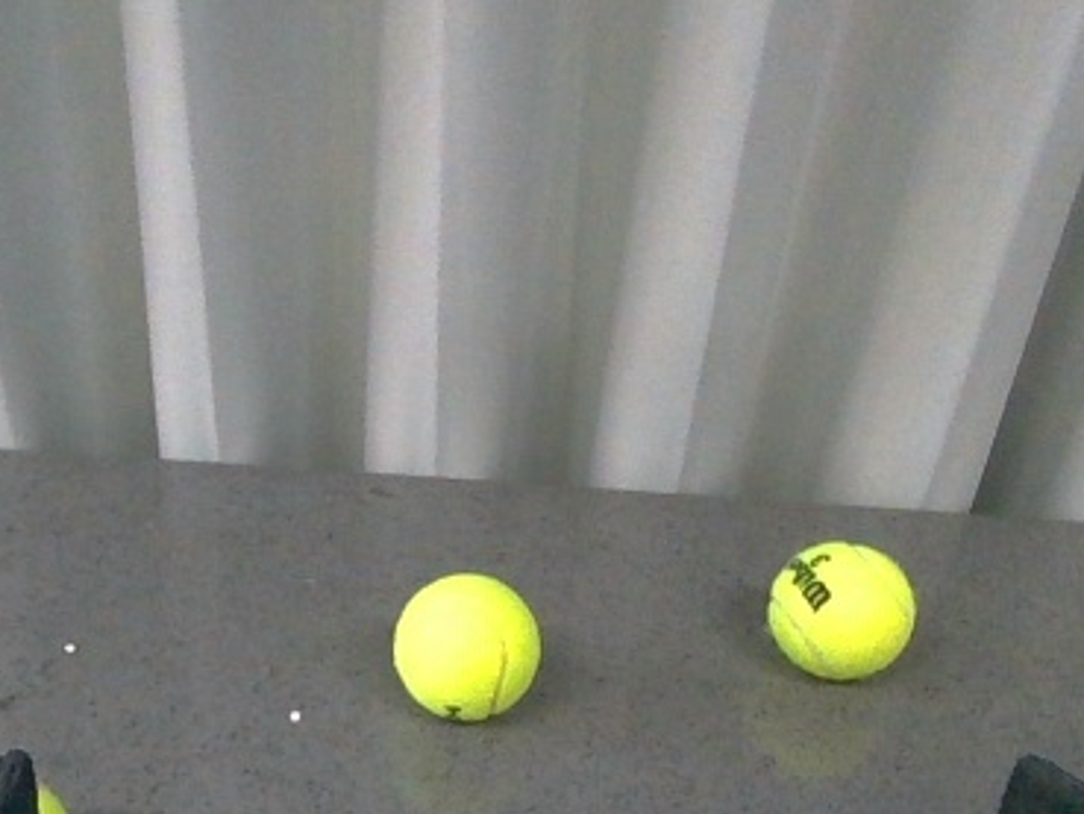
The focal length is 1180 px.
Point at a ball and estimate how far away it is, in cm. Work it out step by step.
Position in the image: (465, 630)
Edge pixels: (467, 574), (467, 721)
Size in the image = 721 − 574 = 147 px
True size ≈ 6.7 cm
Depth = focal length × true size ÷ size in the image = 1180 × 6.7 ÷ 147 = 53.8 cm
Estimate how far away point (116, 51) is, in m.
0.645
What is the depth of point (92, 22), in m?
0.641
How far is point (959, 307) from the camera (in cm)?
68.5
